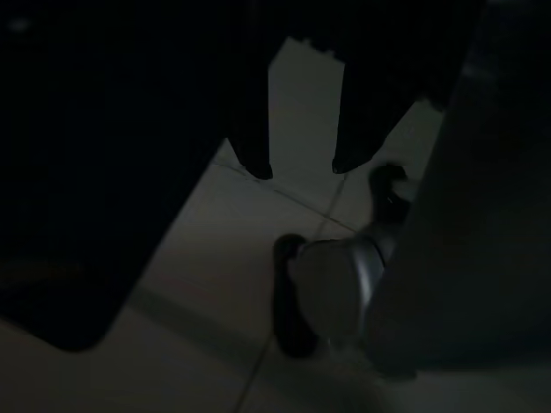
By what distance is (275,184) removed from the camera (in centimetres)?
57.6

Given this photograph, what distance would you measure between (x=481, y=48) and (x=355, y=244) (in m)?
0.164

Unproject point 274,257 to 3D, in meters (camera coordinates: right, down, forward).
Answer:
(-0.002, 0.078, 0.536)

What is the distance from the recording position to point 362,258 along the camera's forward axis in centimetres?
22.9

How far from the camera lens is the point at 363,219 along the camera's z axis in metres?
0.563

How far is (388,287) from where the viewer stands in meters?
0.165

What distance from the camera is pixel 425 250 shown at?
13.6 cm

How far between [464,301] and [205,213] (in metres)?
0.465

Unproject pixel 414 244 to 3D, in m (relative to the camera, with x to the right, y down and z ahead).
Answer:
(0.056, 0.015, 0.141)

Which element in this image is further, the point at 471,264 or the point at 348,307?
the point at 348,307

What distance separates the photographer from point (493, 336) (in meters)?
0.128

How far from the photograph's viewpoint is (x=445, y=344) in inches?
5.76

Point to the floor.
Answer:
(300, 95)

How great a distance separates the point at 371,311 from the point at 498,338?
0.226ft

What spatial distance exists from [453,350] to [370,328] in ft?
0.172

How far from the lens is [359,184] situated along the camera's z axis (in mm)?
584

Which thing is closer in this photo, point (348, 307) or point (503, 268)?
point (503, 268)

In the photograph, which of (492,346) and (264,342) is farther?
(264,342)
